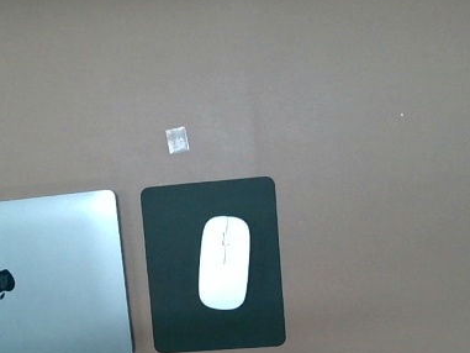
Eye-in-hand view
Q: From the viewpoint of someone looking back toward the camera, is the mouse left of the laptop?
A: Yes
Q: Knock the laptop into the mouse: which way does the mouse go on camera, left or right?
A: Right
